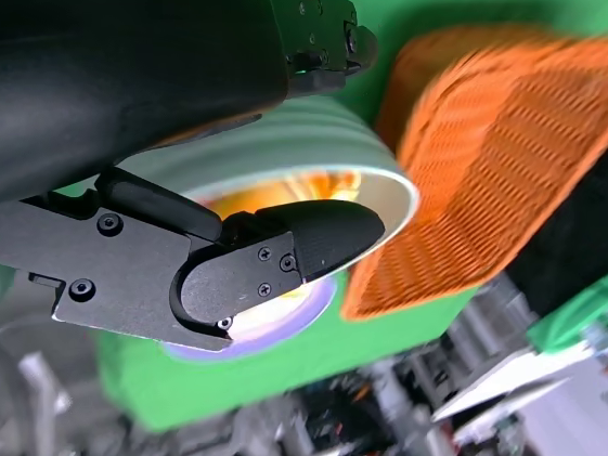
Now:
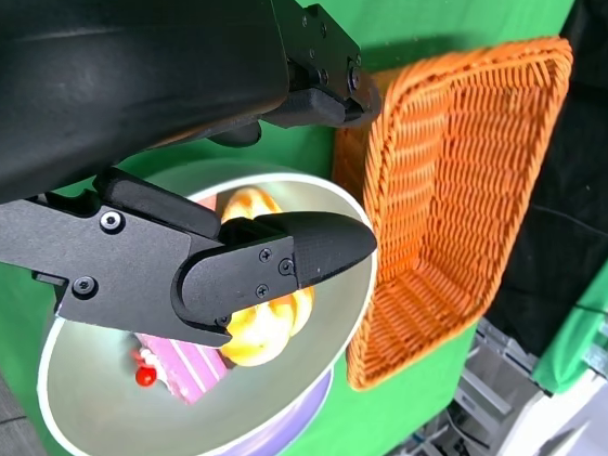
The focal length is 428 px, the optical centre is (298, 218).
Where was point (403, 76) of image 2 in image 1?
[465, 60]
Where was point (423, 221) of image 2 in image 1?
[458, 181]
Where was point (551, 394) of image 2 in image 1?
[538, 352]
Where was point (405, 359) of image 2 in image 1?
[399, 304]
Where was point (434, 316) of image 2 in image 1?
[438, 272]
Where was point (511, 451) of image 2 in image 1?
[485, 385]
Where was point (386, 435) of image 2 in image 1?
[372, 349]
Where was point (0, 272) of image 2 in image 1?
hidden
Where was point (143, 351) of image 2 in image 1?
hidden
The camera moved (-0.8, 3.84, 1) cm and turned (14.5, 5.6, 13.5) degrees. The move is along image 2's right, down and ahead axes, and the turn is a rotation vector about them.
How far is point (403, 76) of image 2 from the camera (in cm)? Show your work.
Same point in image 1: (465, 60)
Lens distortion: small
Corrected for the turn = (465, 60) rotated by (-14.5, -5.6, -13.5) degrees = (384, 150)
Parallax in y = 150 - 76 = 74 px
Pixels from centre = 150 - 218 = -68 px
Depth = (focal length · move down - pixels from centre · move ahead) / parallax = (428 · 3.84 - (-68) · 1) / 74 = (1643.52 - (-68)) / 74 = 1711.52 / 74 = 23.1 cm
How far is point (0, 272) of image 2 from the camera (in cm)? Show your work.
Same point in image 1: hidden, so can't triangulate
Depth ≈ 25.2 cm
